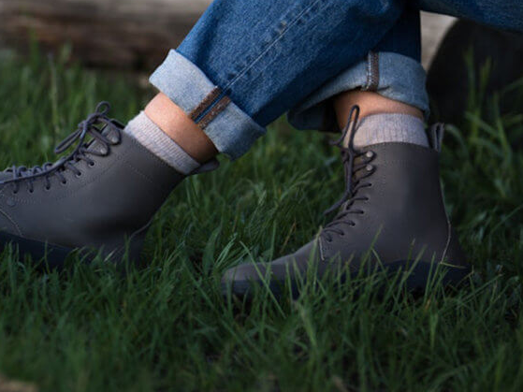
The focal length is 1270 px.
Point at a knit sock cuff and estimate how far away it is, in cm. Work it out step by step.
Position in the image: (389, 130)
Edges: (345, 141), (425, 129)
Span in the image = sqrt((425 - 345)^2 + (141 - 129)^2) = 81 px
Real span: about 8.6 cm
Depth = focal length * real span / span in the image = 1270 * 8.6 / 81 = 134.8 cm
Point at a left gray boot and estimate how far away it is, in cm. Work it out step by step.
Position in the image: (375, 225)
Edges: (224, 292), (441, 191)
Span in the image = sqrt((441 - 224)^2 + (292 - 191)^2) = 239 px
Real span: about 25.1 cm
Depth = focal length * real span / span in the image = 1270 * 25.1 / 239 = 133.4 cm
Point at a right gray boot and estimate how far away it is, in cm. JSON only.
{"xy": [58, 196], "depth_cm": 135.0}
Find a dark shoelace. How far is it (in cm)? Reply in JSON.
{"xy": [71, 156], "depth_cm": 136.9}
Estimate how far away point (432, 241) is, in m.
1.328
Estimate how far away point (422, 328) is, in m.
1.235
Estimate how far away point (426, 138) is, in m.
1.363
